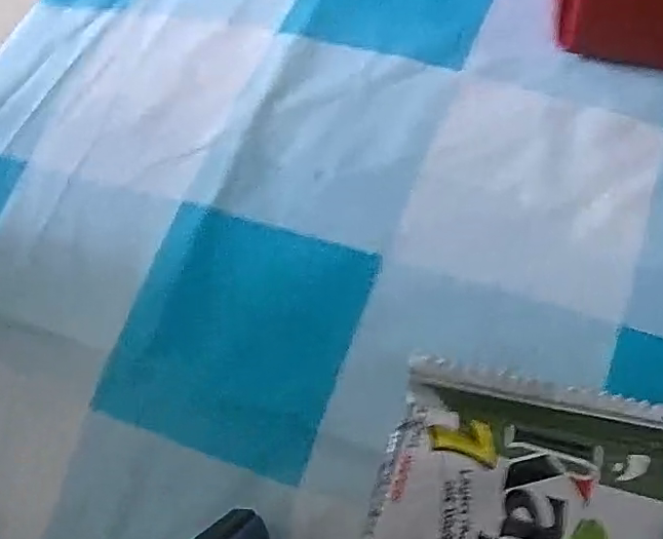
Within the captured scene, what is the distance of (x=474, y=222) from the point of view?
0.176 m

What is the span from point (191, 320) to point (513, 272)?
0.075 m

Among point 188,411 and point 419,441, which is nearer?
point 419,441

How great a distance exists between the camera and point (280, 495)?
159 millimetres

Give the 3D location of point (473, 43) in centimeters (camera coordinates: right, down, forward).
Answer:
(3.6, -6.1, 19.9)

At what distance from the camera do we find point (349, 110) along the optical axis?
195 mm

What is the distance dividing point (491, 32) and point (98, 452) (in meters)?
0.147

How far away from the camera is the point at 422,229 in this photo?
0.178m

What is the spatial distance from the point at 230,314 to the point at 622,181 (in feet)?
0.322

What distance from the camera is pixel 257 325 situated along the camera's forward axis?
17.5 cm

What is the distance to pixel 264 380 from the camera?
0.170 m

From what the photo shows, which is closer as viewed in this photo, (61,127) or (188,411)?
(188,411)

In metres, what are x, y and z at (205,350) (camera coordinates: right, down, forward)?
(-0.029, 0.018, 0.175)

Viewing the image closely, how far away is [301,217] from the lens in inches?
7.27

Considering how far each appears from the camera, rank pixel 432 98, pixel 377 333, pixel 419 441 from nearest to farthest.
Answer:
pixel 419 441 → pixel 377 333 → pixel 432 98

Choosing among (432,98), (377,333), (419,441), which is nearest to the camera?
(419,441)

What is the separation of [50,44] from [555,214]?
0.542 feet

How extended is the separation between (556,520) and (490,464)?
0.016 m

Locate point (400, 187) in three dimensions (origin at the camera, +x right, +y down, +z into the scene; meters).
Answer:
(0.016, -0.020, 0.183)

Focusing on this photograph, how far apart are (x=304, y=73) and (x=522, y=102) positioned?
5.9 centimetres

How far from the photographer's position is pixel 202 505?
6.35 inches

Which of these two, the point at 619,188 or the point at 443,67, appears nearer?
the point at 619,188

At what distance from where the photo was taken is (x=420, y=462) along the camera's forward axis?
0.140m
